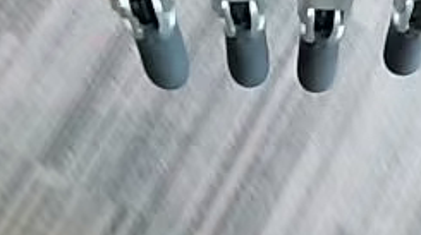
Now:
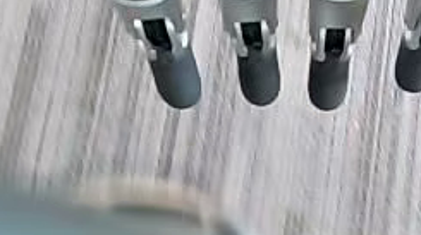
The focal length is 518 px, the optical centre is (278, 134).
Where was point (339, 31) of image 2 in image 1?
on the gripper
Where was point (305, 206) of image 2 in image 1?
[358, 231]
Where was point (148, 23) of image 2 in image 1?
on the gripper
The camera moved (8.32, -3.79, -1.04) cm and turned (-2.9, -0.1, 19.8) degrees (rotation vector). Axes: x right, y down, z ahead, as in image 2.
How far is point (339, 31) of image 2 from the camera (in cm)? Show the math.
Same point in image 1: it moves with the camera, so can't triangulate
Depth: about 16.1 cm
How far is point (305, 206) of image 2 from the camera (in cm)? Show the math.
Same point in image 1: (358, 231)
Lens distortion: small
Corrected for the turn = (358, 231) rotated by (2.9, 0.1, -19.8) degrees = (382, 172)
Parallax in x = 382 - 305 = 77 px
Pixels from centre = 382 - 278 = 104 px
Depth = (focal length * move right - pixels from centre * move ahead) / parallax = (518 * 8.32 - 104 * (-1.04)) / 77 = (4309.76 - (-108.16)) / 77 = 4417.92 / 77 = 57.4 cm
